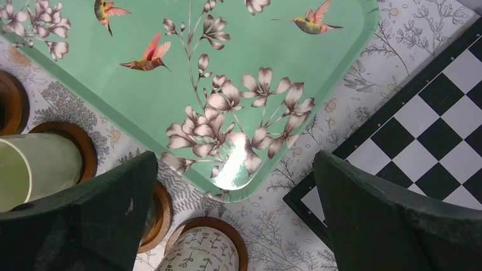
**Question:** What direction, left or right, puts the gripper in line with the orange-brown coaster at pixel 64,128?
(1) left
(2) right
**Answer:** (1)

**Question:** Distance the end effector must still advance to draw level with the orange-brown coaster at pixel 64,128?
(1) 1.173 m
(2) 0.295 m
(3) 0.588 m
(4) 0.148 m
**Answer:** (4)

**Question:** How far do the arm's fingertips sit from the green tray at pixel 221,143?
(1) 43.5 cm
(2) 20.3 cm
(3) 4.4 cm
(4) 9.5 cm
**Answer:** (2)

